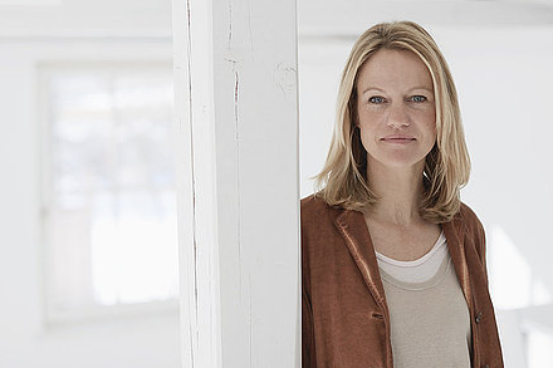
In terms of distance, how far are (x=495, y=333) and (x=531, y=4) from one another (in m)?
1.97

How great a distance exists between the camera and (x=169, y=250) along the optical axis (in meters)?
4.62

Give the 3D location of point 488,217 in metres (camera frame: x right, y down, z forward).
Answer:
(1.21, 0.19, 4.01)

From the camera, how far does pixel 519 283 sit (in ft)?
13.0

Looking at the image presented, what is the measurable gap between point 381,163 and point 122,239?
3647 mm

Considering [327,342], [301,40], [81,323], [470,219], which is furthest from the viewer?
[81,323]

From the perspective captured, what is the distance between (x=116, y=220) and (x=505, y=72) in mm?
2544

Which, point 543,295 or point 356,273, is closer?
point 356,273

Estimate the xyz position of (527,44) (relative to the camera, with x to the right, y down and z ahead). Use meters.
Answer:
(1.25, -0.70, 3.49)

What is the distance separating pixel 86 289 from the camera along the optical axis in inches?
174

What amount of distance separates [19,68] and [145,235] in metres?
1.34

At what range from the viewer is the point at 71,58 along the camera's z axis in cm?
427

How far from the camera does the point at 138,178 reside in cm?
453

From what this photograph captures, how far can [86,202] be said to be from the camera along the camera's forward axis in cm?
441

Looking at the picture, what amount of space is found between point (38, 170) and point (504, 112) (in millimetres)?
2732

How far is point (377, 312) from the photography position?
3.27ft

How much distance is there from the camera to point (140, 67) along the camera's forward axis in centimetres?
447

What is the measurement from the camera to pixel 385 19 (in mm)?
2491

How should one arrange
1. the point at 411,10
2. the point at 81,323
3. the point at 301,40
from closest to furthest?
the point at 411,10, the point at 301,40, the point at 81,323

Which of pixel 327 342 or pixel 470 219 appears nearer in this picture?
pixel 327 342

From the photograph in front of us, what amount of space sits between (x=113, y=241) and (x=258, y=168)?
392 cm

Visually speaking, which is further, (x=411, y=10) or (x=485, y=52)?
(x=485, y=52)

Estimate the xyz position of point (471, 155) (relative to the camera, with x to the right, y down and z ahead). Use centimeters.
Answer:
(110, -16, 394)
